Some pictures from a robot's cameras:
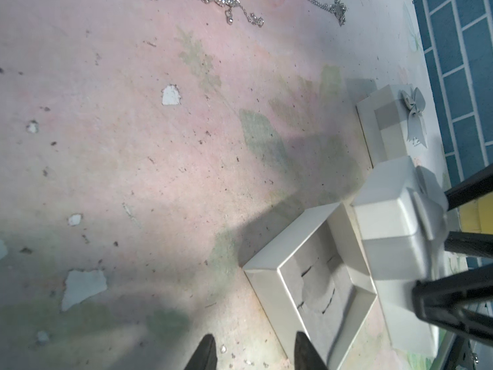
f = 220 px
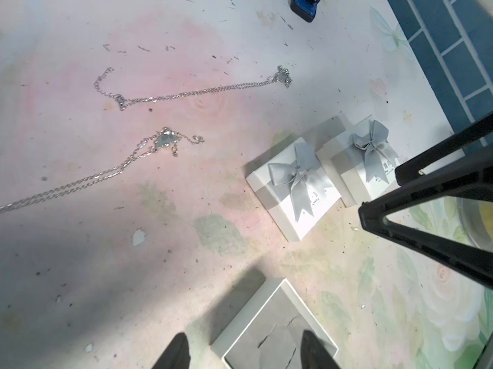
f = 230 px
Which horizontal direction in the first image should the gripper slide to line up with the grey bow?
right
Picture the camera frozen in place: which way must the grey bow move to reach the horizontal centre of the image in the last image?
left
